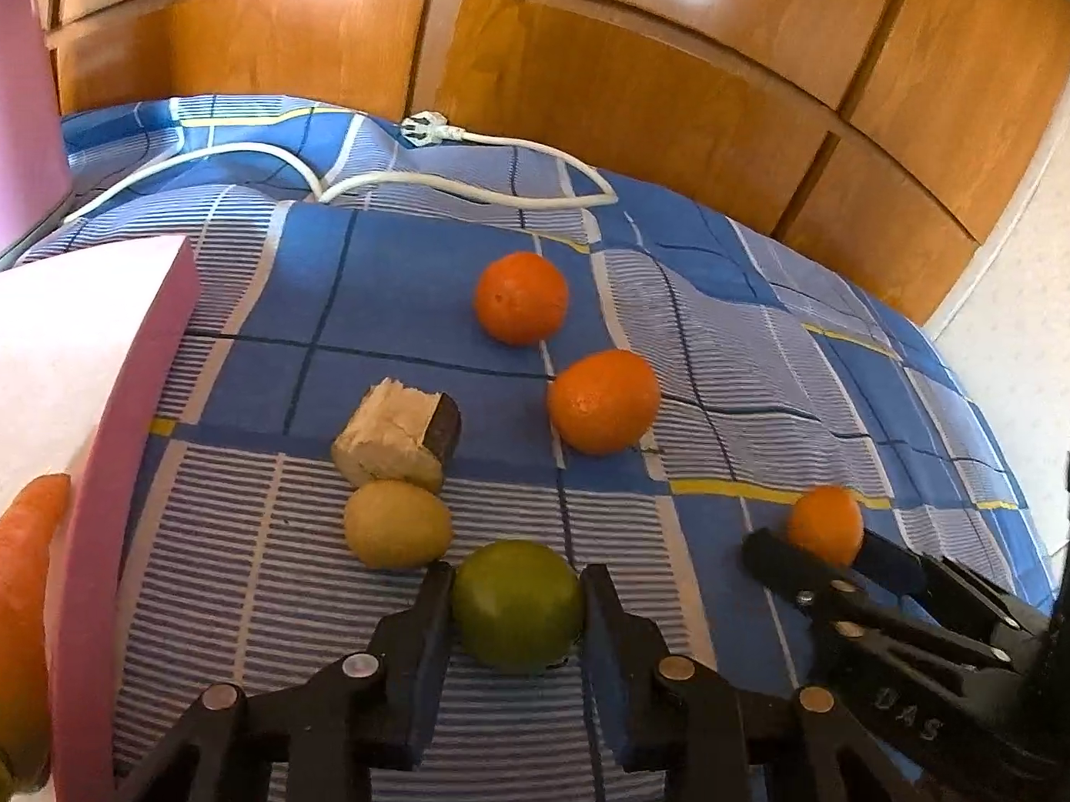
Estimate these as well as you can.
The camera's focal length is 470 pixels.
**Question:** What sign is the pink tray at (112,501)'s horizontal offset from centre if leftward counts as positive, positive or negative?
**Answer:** Positive

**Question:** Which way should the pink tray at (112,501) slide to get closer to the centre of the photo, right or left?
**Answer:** Right

